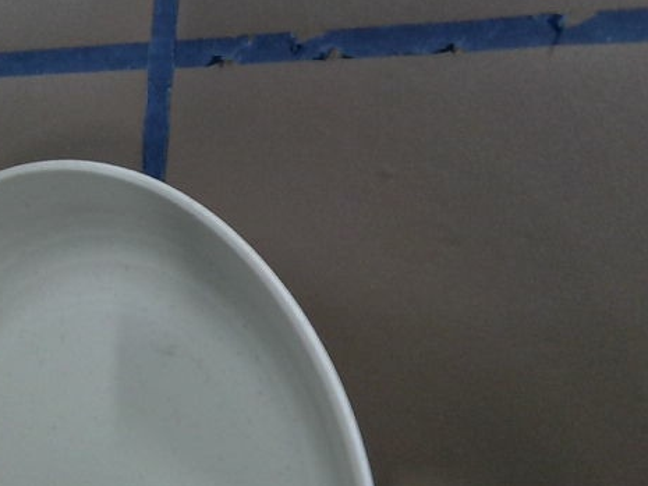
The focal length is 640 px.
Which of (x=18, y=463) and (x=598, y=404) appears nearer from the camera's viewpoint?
(x=598, y=404)

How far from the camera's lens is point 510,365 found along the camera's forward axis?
0.177 meters

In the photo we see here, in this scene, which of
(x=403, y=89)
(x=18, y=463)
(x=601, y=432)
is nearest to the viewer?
(x=601, y=432)

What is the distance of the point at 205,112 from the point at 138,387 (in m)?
0.090

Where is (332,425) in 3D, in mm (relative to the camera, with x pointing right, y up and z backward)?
(2, -47, -169)

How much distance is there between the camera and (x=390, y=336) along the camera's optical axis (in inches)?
7.36

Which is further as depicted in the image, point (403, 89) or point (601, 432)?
point (403, 89)

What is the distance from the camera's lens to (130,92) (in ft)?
0.713

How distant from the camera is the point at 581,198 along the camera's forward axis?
17.5 centimetres

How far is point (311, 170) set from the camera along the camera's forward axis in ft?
0.646

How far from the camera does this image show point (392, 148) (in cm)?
19.0

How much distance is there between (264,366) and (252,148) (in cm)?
6.8

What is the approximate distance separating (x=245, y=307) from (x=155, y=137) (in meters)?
0.069

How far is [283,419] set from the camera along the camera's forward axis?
0.186m

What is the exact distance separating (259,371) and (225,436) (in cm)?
2.3

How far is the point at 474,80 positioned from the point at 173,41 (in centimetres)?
10.1

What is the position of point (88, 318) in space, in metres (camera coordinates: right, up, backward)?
(-0.076, -0.024, -0.209)

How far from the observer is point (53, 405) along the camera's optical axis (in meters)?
0.213

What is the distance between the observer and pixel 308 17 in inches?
7.91

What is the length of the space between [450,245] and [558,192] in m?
0.032

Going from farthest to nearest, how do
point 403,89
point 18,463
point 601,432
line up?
point 18,463 > point 403,89 > point 601,432

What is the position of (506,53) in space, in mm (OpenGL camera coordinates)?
(52, 54, -183)
